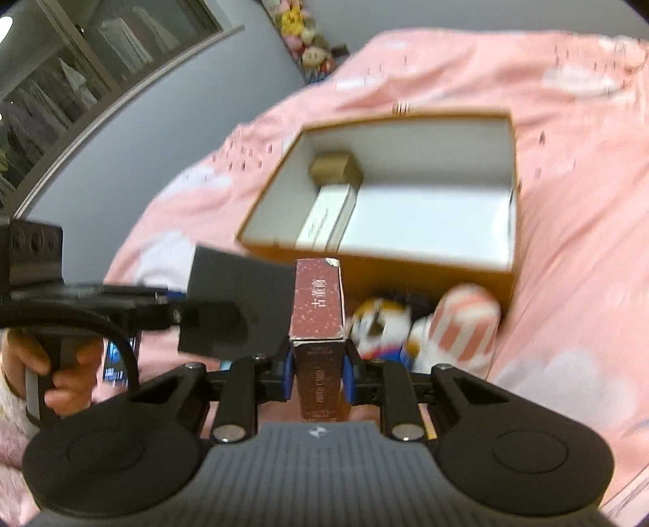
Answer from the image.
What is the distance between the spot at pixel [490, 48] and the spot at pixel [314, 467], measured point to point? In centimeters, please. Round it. I'd say 72 cm.
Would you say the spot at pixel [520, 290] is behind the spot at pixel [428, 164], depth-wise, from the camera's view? No
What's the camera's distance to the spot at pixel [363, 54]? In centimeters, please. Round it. The depth is 83 cm.
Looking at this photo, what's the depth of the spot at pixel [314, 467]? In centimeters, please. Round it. It's 5 cm away.
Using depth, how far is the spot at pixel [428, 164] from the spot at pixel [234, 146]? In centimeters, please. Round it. About 49 cm.
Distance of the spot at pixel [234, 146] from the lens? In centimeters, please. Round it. That's 68 cm.
